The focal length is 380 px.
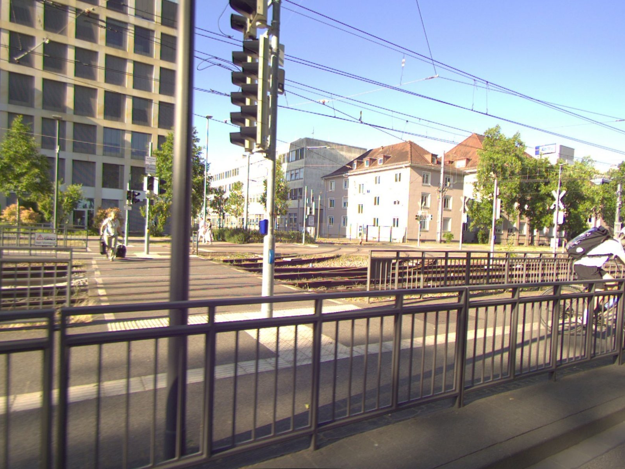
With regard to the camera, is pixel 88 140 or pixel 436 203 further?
pixel 436 203

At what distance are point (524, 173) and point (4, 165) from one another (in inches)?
2494

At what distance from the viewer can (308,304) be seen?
22.3 ft

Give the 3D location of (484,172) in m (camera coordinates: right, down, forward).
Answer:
(24.30, -8.41, 55.32)

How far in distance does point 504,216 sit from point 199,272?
6656 cm

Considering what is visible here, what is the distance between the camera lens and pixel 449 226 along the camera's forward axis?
5646 cm

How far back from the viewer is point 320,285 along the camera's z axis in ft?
33.9

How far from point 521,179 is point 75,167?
6200 cm

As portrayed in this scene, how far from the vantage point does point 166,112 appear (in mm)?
2102

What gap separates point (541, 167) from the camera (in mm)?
58427

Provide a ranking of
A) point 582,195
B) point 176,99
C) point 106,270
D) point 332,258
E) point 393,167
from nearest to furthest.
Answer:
point 176,99 < point 106,270 < point 332,258 < point 393,167 < point 582,195

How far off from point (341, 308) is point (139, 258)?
945cm

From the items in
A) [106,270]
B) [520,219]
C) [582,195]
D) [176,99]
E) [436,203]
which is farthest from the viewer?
[520,219]

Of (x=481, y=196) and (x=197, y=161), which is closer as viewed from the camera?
(x=197, y=161)

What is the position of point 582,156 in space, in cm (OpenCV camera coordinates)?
(4502, -1256, 6589)

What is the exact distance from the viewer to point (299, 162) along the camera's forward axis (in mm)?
74439

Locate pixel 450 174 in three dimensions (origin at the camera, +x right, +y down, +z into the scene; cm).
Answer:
(1990, -826, 5622)

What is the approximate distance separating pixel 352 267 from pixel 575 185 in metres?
63.0

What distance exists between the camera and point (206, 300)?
659 cm

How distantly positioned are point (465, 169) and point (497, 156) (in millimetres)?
16707

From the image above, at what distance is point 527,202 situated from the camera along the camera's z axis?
2346 inches

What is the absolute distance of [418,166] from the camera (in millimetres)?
52584
